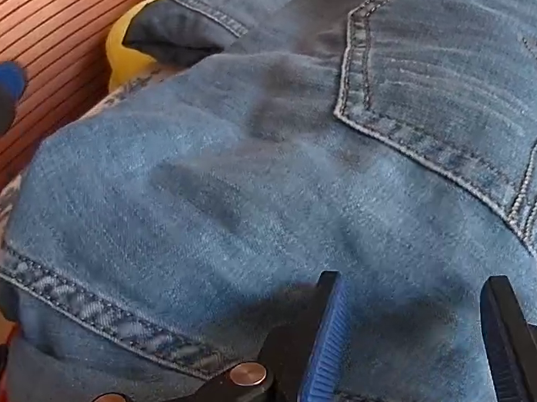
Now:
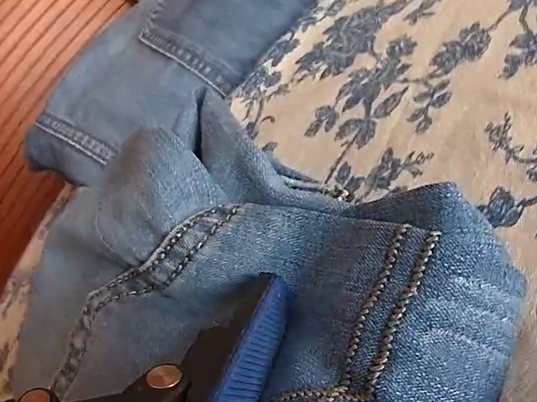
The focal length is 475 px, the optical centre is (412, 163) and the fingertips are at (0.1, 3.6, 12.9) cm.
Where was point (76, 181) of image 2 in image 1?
[192, 50]
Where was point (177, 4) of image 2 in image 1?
out of view
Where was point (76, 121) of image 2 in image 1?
[215, 4]
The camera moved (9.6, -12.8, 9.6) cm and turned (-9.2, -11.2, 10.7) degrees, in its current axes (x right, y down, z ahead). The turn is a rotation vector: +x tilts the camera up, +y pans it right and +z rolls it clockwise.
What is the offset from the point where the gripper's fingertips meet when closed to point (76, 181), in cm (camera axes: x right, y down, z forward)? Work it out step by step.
Same point in image 1: (192, 50)
Lens distortion: too large to triangulate
Depth by eye ≈ 23.7 cm
Right of the camera ≈ -20.5 cm
Down from the camera ≈ 1.0 cm
Offset = (right, down, depth) - fingertips = (-20.5, 1.0, 23.7) - (0.1, 3.6, 12.9) = (-20.6, -2.6, 10.8) cm
If I closed now, would that point be between the fingertips? no
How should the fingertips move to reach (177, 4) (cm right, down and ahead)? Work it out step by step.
Same point in image 1: out of view, so can't triangulate
Depth by eye ≈ 27.9 cm
Right of the camera ≈ -15.8 cm
Down from the camera ≈ -10.7 cm
Offset = (right, down, depth) - fingertips = (-15.8, -10.7, 27.9) - (0.1, 3.6, 12.9) = (-15.9, -14.3, 15.0) cm
If I closed now, would that point be between the fingertips? no
